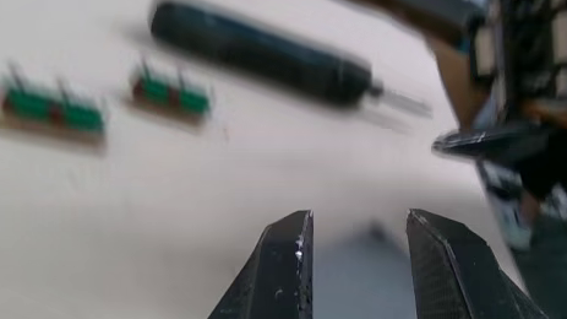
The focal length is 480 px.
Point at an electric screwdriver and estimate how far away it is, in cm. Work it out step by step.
Position in the image: (339, 80)
Endpoints: (284, 83), (298, 41)
Size in the image = √((298 - 284)² + (83 - 41)²) = 44 px
Real size ≈ 3.2 cm
Distance = focal length · real size / size in the image = 480 · 3.2 / 44 = 34.9 cm
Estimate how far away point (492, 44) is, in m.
0.246
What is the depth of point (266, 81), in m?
0.362
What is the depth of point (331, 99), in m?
0.382
